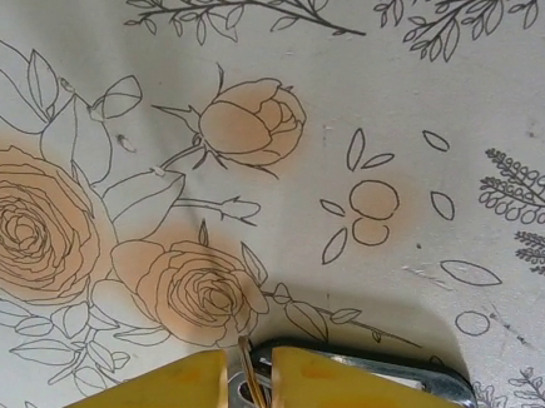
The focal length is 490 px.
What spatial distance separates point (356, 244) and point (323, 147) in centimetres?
2.0

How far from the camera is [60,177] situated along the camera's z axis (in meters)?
0.098

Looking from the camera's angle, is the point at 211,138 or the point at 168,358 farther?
the point at 168,358

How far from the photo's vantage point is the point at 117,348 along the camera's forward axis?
0.114m

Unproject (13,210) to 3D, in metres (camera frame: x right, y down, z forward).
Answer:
(-0.056, 0.002, 0.103)

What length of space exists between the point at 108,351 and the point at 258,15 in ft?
0.273

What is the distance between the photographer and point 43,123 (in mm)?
93

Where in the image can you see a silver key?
(264, 392)

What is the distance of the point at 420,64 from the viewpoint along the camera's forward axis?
8.0 cm

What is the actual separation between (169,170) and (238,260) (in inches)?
0.90

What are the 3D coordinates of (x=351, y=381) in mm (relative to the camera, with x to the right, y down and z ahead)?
(12, 27, 77)

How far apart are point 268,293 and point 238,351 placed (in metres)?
0.017

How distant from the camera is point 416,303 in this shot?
9.8cm

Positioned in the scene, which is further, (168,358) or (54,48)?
(168,358)

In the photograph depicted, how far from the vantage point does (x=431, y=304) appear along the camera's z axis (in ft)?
0.319

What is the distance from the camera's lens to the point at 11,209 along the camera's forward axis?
103 millimetres

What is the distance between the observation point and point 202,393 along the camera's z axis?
7.3 centimetres
